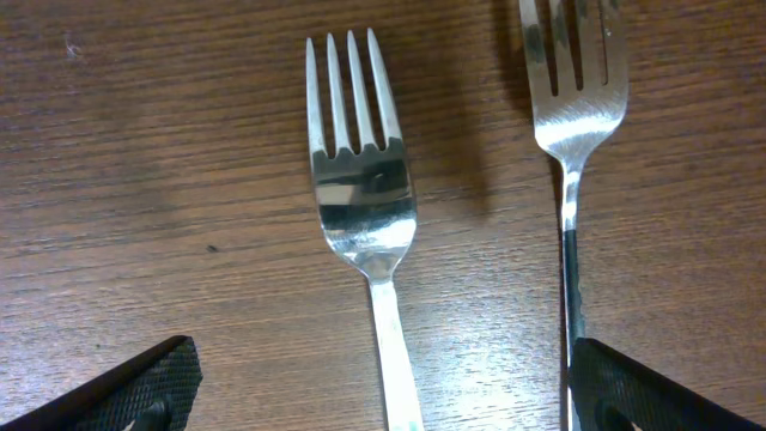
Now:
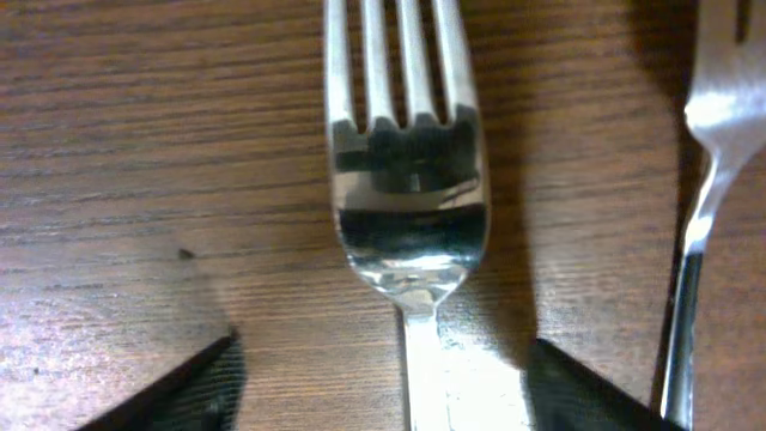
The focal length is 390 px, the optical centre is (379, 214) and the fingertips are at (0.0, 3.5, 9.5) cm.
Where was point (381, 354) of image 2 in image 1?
[357, 319]
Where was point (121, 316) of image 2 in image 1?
[164, 299]
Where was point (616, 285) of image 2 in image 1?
[522, 257]
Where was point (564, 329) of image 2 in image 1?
[489, 293]
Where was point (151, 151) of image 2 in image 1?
[190, 176]
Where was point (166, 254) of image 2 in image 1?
[199, 249]
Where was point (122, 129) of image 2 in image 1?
[170, 163]
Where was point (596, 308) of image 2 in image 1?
[510, 275]
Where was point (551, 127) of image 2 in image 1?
[460, 149]
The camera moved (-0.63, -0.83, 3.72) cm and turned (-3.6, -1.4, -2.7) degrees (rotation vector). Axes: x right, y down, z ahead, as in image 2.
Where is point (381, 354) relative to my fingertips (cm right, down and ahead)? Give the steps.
In image 1: (357, 319)
Lens distortion: small
Without the rotation = (357, 319) rotated by (3.6, 1.4, 2.7) degrees = (363, 292)
Disparity in y = 292 − 354 = -62 px
Pixels from centre = 292 − 214 = 78 px
Depth = (focal length × move down − pixels from centre × move ahead) / disparity = (390 × (-0.83) − 78 × 3.72) / (-62) = (-323.7 − 290.16) / (-62) = -613.86 / (-62) = 9.9 cm
Right of the camera = (x − centre x) × depth / focal length = (381 − 379) × 9.9 / 390 = 0.1 cm
Down from the camera = (y − centre y) × depth / focal length = (354 − 214) × 9.9 / 390 = 3.6 cm
From the fingertips = (right, down, depth) − fingertips = (0.1, 3.6, 9.9) − (0.0, 3.5, 9.5) = (0.1, 0.1, 0.4) cm
If I closed now, would that point be between the fingertips? yes
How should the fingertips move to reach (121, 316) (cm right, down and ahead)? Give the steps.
In image 1: (164, 299)
Lens distortion: small
Without the rotation = (164, 299) rotated by (3.6, 1.4, 2.7) degrees = (175, 263)
Disparity in x = 175 − 121 = 54 px
Pixels from centre = 175 − 379 = -204 px
Depth = (focal length × move right − pixels from centre × move ahead) / disparity = (390 × (-0.63) − (-204) × 3.72) / 54 = (-245.7 − (-758.88)) / 54 = 513.18 / 54 = 9.5 cm
Right of the camera = (x − centre x) × depth / focal length = (121 − 379) × 9.5 / 390 = -6.3 cm
Down from the camera = (y − centre y) × depth / focal length = (316 − 214) × 9.5 / 390 = 2.5 cm
From the fingertips = (right, down, depth) − fingertips = (-6.3, 2.5, 9.5) − (0.0, 3.5, 9.5) = (-6.3, -1.0, 0.0) cm
If I closed now, would that point be between the fingertips? no
